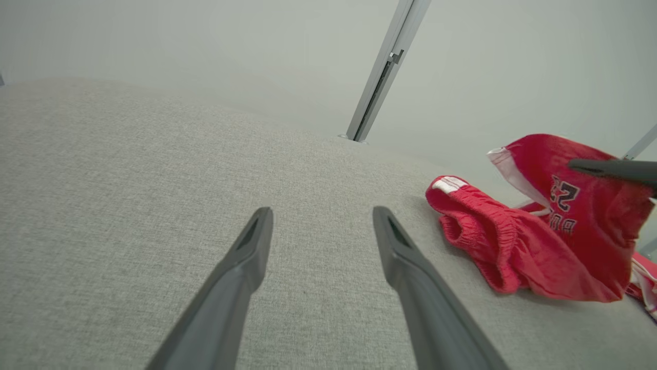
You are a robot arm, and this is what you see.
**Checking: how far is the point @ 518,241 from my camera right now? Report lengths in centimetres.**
23.4

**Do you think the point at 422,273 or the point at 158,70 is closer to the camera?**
point at 422,273

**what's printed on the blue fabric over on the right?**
the fabric is actually red, not blue, and it has dark lettering on it.

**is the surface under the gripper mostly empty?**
yes, most of it is bare.

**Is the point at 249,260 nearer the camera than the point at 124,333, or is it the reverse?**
point at 249,260

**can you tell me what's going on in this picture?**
two dark gripper fingers reach over a grey textured surface, while a piece of red fabric with white trim is held up by another dark tool on the right.

